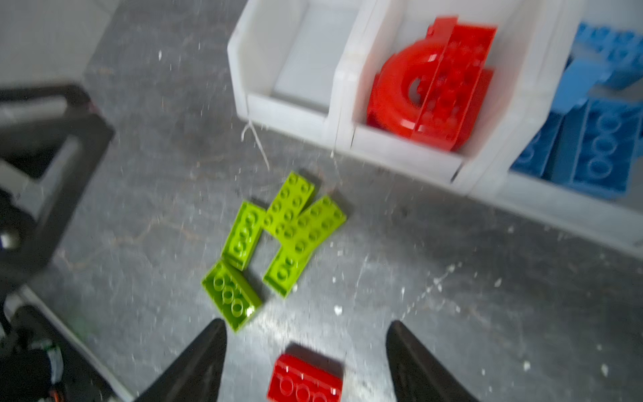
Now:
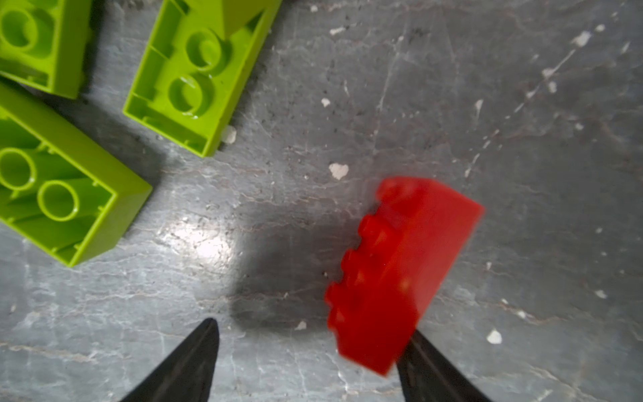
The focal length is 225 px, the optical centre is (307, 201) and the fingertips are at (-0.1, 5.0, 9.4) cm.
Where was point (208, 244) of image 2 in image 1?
[279, 333]
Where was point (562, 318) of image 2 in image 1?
out of view
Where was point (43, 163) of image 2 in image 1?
[235, 292]
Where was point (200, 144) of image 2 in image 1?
[283, 292]
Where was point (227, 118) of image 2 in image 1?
[294, 284]
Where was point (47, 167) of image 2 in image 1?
[235, 294]
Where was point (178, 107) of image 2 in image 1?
[278, 278]
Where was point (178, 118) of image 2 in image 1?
[278, 282]
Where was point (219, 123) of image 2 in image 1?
[291, 283]
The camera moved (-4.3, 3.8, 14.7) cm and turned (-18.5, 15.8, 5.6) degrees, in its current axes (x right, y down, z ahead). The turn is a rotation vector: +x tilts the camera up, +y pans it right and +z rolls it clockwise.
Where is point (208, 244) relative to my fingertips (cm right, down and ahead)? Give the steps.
Match in image 1: (279, 333)
Lens distortion: small, but non-square pixels can throw off triangulation
Depth ≈ 10.3 cm
Right of the camera ≈ -4.5 cm
Down from the camera ≈ 1.8 cm
From the fingertips = (right, down, depth) - fingertips = (-4.5, 1.8, 10.3) - (-0.1, 5.0, 9.4) = (-4.4, -3.2, 0.9) cm
Would closing now pinch that exact spot? no
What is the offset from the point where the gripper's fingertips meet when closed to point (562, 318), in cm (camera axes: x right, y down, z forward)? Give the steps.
Match in image 1: out of view, so can't triangulate
Depth ≈ 11.3 cm
Right of the camera ≈ 12.9 cm
Down from the camera ≈ 5.5 cm
From the fingertips = (right, down, depth) - fingertips = (12.9, 5.5, 11.3) - (-0.1, 5.0, 9.4) = (13.0, 0.5, 1.9) cm
Would closing now pinch that exact spot? no
